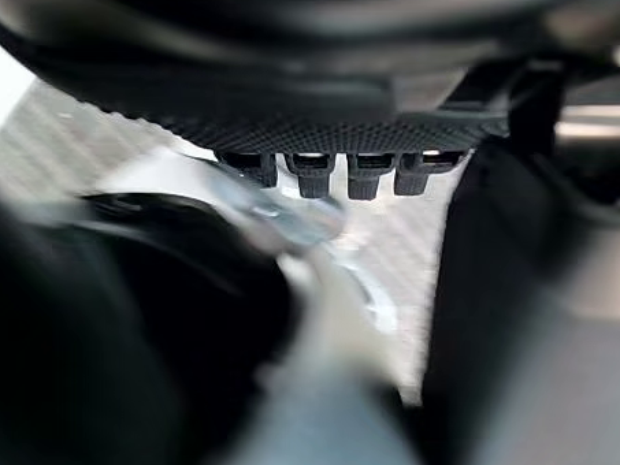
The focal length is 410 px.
Range to point [78, 95]?
around 0.07 metres

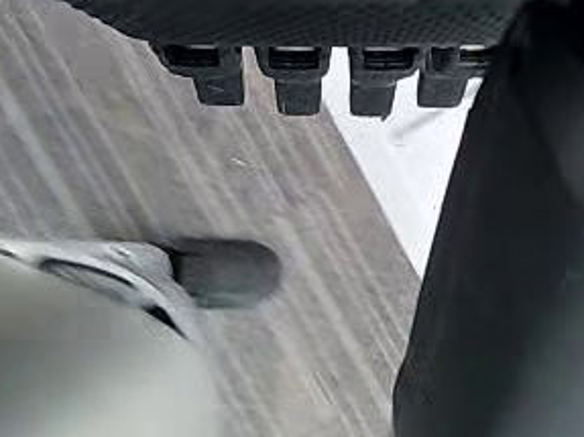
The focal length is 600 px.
Range to point [137, 431]?
around 0.14 metres

